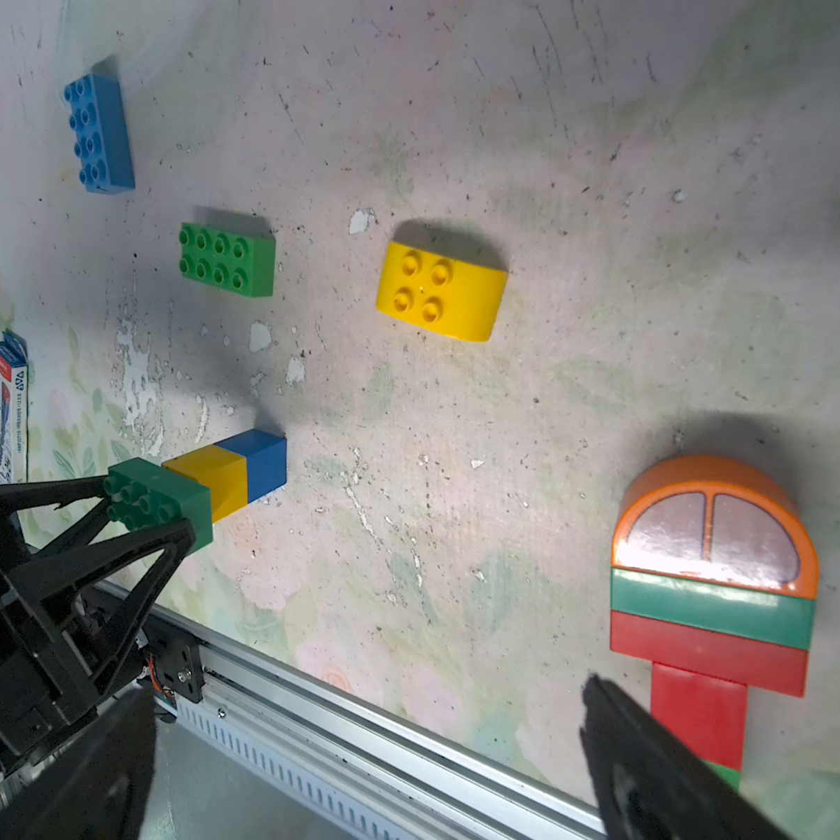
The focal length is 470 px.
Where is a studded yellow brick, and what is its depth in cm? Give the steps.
Pixel: (437, 292)
Endpoints: (381, 278), (498, 309)
Size in pixels = sqrt((498 - 381)**2 + (309 - 278)**2) = 121 px
Real size ~ 5.8 cm
Depth = focal length * real size / size in pixels = 470 * 5.8 / 121 = 22.5 cm
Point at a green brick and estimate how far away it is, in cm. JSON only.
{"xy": [227, 260], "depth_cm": 28.9}
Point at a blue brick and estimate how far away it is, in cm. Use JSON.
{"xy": [92, 94], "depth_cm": 32.6}
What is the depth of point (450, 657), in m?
0.291
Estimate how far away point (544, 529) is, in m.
0.239
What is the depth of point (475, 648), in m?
0.280
